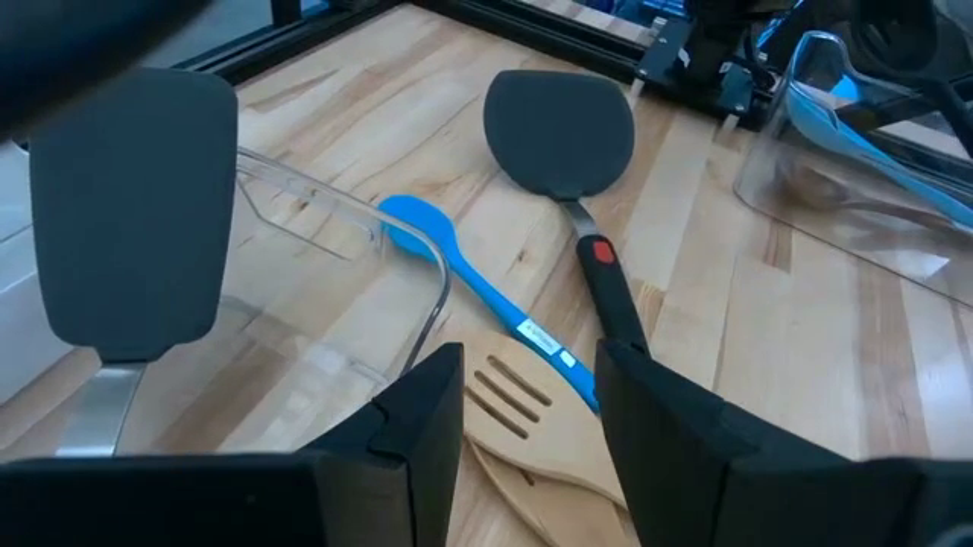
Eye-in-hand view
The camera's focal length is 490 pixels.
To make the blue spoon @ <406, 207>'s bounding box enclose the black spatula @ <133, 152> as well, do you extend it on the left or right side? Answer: left
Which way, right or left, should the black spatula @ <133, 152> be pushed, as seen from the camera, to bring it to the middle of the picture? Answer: right
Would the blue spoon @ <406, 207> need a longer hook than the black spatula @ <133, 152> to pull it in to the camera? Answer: yes
